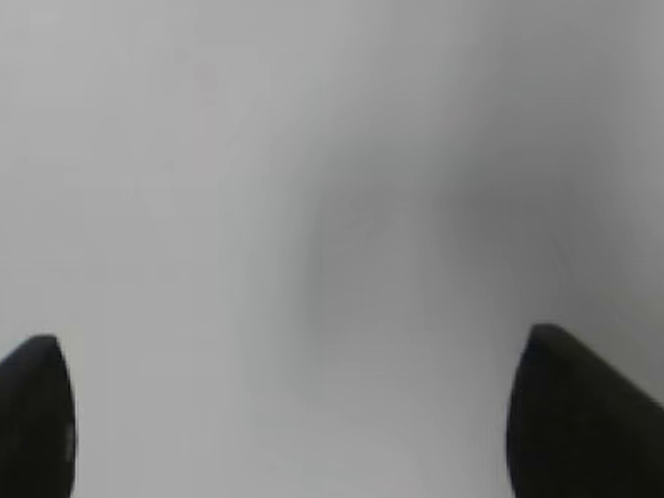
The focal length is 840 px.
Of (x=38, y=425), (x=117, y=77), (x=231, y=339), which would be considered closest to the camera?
(x=38, y=425)

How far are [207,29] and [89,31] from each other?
0.121 feet

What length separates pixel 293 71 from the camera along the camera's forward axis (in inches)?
10.72

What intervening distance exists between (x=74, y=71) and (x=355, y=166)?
97mm

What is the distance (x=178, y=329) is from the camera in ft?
0.975

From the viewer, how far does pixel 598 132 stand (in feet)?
0.952

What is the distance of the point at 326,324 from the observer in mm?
302

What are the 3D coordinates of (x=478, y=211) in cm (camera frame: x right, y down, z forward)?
(5.1, -1.3, 29.5)

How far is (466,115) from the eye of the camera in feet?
0.929

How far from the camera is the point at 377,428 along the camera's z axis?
31.8 cm

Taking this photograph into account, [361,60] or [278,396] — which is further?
[278,396]

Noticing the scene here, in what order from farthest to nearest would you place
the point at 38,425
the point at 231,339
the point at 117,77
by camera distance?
1. the point at 231,339
2. the point at 117,77
3. the point at 38,425

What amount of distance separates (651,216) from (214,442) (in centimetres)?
17.8

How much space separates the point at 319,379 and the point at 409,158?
3.45 inches

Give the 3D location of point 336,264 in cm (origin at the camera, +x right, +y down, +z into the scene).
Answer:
(0.1, 0.5, 29.6)

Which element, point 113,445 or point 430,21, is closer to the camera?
point 430,21

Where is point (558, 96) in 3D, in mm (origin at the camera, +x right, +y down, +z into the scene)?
(76, -51, 285)

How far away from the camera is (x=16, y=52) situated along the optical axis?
0.261 meters

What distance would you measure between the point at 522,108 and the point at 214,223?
0.111 meters

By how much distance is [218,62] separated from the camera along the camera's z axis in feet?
0.882

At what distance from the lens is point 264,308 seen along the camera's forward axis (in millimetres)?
298

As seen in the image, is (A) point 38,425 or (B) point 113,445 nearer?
(A) point 38,425

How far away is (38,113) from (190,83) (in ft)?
0.164
